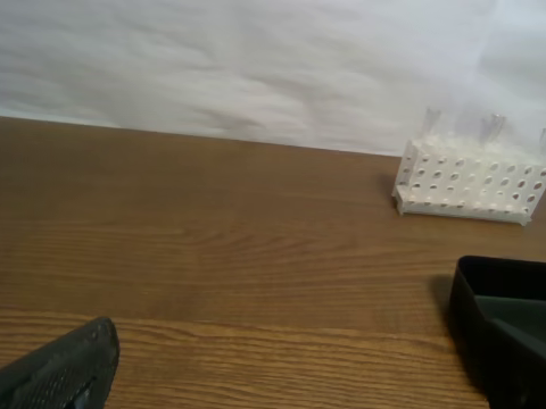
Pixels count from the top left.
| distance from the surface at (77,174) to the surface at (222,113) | 0.237m |
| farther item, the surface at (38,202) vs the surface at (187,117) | the surface at (187,117) |
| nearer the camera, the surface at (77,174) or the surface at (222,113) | the surface at (77,174) |
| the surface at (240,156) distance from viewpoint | 0.580m |
